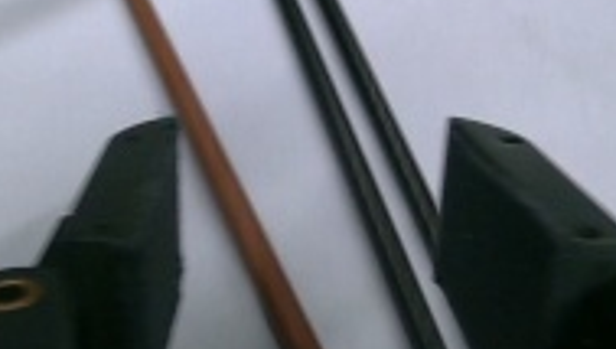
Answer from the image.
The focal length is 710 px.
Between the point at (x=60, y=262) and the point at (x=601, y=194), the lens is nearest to the point at (x=60, y=262).
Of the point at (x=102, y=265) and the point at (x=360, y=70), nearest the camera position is the point at (x=102, y=265).
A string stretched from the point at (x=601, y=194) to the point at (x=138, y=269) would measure 4.8 inches.
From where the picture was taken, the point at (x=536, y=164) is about 3.5 inches away.
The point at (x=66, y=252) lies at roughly 2.8 inches from the camera.
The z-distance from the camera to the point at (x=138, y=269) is 2.9 inches.
